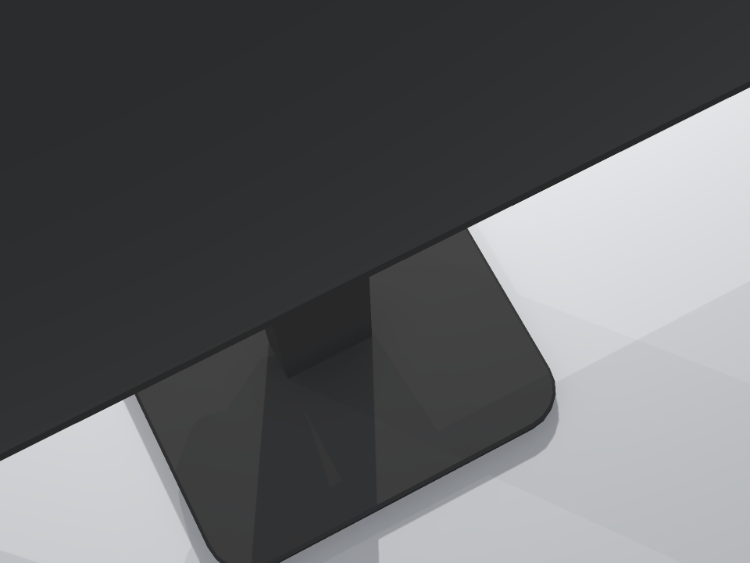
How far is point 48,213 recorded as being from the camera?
42.4 centimetres

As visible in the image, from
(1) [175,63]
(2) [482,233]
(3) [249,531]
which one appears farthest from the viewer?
(2) [482,233]

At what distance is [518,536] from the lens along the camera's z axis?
74.4cm

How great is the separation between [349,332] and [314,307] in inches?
2.89

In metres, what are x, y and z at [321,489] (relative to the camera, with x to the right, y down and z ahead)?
(-0.030, 0.117, 0.744)

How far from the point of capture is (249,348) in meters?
0.771

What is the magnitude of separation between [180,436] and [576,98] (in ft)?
1.050

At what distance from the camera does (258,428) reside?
0.756m

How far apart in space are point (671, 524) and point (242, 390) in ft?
0.837

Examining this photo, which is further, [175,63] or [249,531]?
[249,531]

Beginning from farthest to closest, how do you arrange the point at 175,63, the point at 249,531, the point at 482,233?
the point at 482,233 > the point at 249,531 > the point at 175,63

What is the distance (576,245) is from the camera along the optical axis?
800 mm

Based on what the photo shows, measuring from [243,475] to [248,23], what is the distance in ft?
1.346

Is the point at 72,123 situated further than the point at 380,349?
No

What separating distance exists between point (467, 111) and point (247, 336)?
175mm

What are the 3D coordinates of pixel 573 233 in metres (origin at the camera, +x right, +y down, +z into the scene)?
(0.121, -0.029, 0.803)

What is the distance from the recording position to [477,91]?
506 mm

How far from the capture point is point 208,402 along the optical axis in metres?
0.761

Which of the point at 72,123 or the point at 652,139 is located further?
the point at 652,139

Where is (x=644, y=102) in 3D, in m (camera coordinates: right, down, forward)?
(0.125, -0.083, 0.612)

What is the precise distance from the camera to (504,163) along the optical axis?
0.592 metres

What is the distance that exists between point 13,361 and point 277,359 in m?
0.265

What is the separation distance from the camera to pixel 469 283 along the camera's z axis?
783mm
